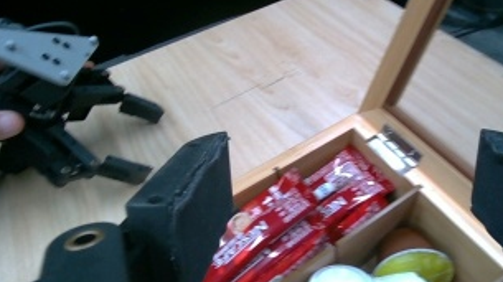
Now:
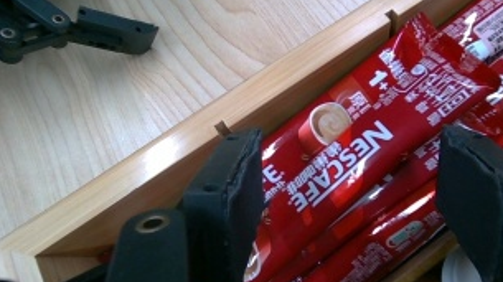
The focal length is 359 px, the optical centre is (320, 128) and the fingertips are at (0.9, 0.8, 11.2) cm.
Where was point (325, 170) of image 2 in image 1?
[234, 246]
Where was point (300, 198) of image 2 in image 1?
[219, 261]
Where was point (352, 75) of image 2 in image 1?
[255, 198]
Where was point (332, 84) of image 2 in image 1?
[245, 203]
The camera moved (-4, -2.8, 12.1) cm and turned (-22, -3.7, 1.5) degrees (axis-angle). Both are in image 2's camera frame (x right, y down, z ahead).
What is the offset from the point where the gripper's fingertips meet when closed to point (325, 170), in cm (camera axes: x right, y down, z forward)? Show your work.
Match in image 1: (234, 246)
Lens distortion: small
Corrected for the turn = (234, 246) rotated by (22, 3.7, -1.5) degrees = (263, 105)
Disparity in y = 105 − 170 = -65 px
Pixels from centre = 105 − 128 = -23 px
Depth = (focal length × move down − pixels from centre × move ahead) / disparity = (359 × (-2.8) − (-23) × 12.1) / (-65) = (-1005.2 − (-278.3)) / (-65) = -726.9 / (-65) = 11.2 cm
Right of the camera = (x − centre x) × depth / focal length = (325 − 320) × 11.2 / 359 = 0.2 cm
Down from the camera = (y − centre y) × depth / focal length = (170 − 128) × 11.2 / 359 = 1.3 cm
Offset = (right, down, depth) − fingertips = (0.2, 1.3, 11.2) − (0.9, 0.8, 11.2) = (-0.7, 0.5, 0.0) cm
If I closed now, would that point be between the fingertips? yes
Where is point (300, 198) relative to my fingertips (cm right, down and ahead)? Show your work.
Match in image 1: (219, 261)
Lens distortion: small
Corrected for the turn = (219, 261) rotated by (22, 3.7, -1.5) degrees = (251, 119)
Disparity in y = 119 − 198 = -79 px
Pixels from centre = 119 − 128 = -9 px
Depth = (focal length × move down − pixels from centre × move ahead) / disparity = (359 × (-2.8) − (-9) × 12.1) / (-79) = (-1005.2 − (-108.9)) / (-79) = -896.3 / (-79) = 11.3 cm
Right of the camera = (x − centre x) × depth / focal length = (300 − 320) × 11.3 / 359 = -0.6 cm
Down from the camera = (y − centre y) × depth / focal length = (198 − 128) × 11.3 / 359 = 2.2 cm
Offset = (right, down, depth) − fingertips = (-0.6, 2.2, 11.3) − (0.9, 0.8, 11.2) = (-1.5, 1.4, 0.1) cm
If I closed now, would that point be between the fingertips? maybe
